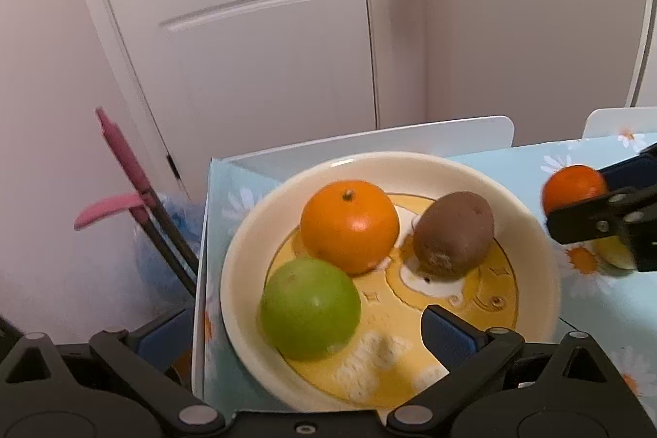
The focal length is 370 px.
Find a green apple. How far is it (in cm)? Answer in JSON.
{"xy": [309, 307], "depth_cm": 17.6}
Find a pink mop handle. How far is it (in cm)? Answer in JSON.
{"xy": [125, 158], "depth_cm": 37.4}
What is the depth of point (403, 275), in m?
0.231
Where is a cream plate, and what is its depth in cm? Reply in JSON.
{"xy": [541, 241], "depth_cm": 19.6}
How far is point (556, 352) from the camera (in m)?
0.074
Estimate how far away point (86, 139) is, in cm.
83.2
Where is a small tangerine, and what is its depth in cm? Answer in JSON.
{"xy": [573, 186], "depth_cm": 14.1}
